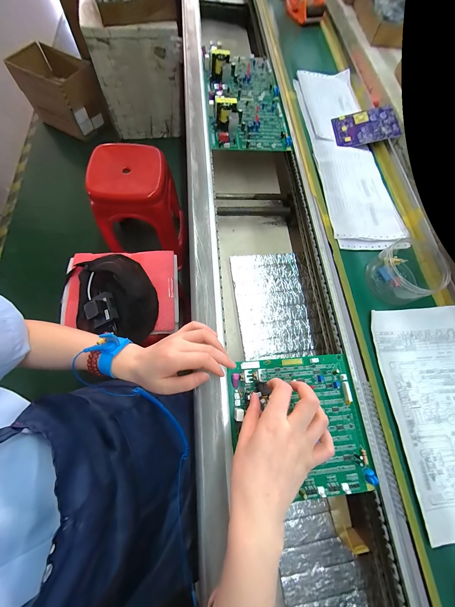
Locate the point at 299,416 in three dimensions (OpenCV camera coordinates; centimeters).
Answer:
(7.0, 11.2, 21.4)

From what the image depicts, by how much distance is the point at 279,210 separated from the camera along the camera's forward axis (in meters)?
0.518

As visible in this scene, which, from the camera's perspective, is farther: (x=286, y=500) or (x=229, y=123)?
(x=229, y=123)

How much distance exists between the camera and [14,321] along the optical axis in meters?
0.270

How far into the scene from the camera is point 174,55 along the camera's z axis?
1.118 meters

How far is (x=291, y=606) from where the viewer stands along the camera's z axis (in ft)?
1.010

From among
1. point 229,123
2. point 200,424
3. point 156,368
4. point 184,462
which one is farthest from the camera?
point 229,123

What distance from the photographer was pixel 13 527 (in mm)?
165

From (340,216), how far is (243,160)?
13.85 inches

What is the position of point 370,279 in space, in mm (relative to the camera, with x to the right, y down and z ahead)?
(252, -42, 392)

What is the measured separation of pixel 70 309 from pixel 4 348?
1.377 feet

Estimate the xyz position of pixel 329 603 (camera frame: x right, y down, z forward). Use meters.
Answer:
(0.148, 0.440, 0.312)

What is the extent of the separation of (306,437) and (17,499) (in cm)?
25.6

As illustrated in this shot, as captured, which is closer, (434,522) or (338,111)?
(434,522)

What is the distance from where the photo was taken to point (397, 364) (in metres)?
0.333

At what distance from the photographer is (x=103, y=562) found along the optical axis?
0.233 m

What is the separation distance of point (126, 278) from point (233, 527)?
0.569 meters

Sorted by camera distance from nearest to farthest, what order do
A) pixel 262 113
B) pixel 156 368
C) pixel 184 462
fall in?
1. pixel 156 368
2. pixel 184 462
3. pixel 262 113

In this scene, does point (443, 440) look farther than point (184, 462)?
No

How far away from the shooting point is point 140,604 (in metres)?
0.296

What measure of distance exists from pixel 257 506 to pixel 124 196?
0.909 meters

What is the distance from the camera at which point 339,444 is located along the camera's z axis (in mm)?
301

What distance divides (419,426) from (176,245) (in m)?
1.030
